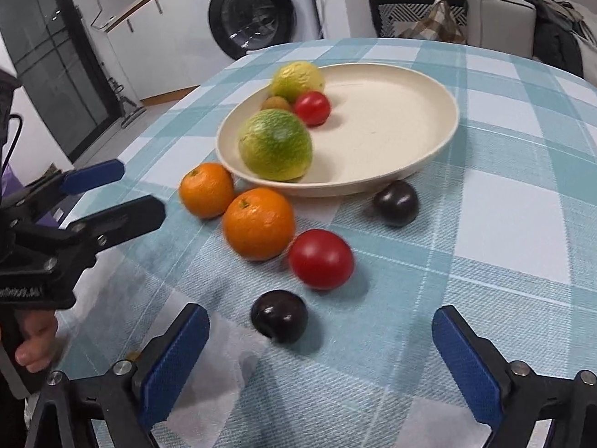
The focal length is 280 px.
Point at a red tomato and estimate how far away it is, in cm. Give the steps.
Position in the image: (321, 258)
Edges: (298, 236), (345, 283)
Apparent size = √((345 − 298)² + (283 − 236)²) = 66 px
Actual size ≈ 3.1 cm
Distance = focal length × actual size / apparent size = 280 × 3.1 / 66 = 13.2 cm
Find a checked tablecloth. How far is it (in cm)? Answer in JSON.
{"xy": [535, 236], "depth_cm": 13.4}
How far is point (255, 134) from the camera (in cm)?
16.2
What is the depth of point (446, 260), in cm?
13.9
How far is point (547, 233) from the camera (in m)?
0.132
